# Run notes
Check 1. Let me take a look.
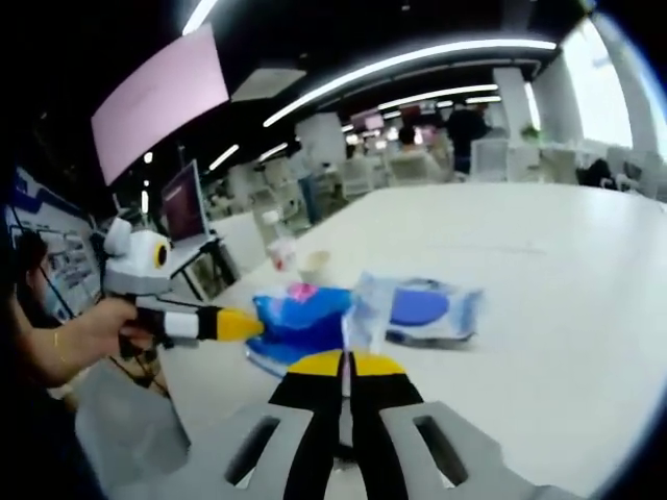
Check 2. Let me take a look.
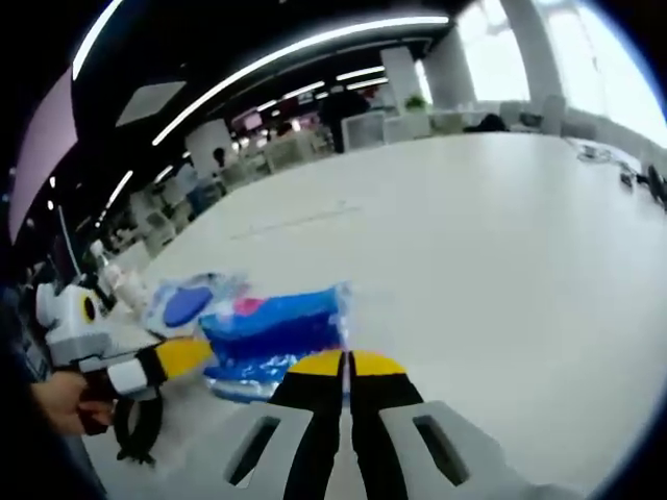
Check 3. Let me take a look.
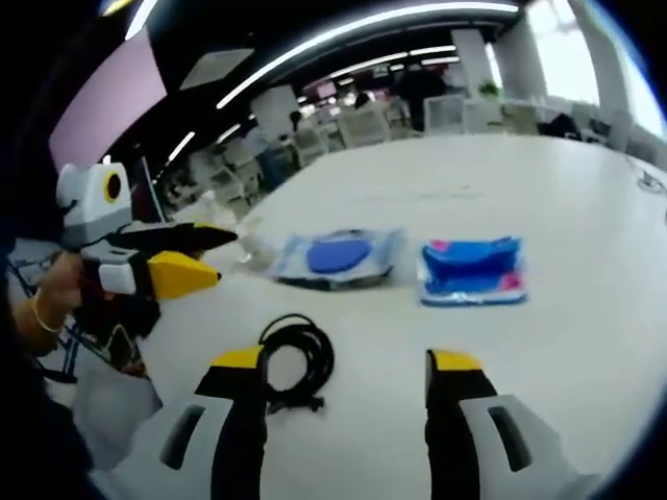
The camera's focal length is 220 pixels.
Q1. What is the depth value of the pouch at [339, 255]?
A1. Around 13.4 in.

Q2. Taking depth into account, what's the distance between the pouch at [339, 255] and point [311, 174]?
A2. Around 25.3 in.

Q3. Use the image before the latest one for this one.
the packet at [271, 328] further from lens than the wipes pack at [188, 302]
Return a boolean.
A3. False

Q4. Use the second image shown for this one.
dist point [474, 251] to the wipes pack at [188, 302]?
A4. Around 14.1 in.

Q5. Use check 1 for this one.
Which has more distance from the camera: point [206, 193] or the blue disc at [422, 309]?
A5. Point [206, 193].

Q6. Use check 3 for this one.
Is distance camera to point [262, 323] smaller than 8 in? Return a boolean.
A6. False

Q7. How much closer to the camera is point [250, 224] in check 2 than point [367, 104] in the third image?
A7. 62.0 in.

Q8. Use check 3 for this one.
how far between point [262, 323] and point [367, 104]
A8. Around 98.5 in.

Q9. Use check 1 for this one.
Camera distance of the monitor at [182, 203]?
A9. Around 22.5 in.

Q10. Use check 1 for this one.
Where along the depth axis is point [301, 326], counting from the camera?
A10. Around 6.9 in.

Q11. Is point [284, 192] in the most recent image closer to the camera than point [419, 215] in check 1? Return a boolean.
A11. False

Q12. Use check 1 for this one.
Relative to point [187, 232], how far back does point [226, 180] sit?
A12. Around 162.1 in.

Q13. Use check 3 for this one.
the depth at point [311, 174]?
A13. Around 34.4 in.

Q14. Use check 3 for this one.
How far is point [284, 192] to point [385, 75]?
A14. Around 114.7 in.

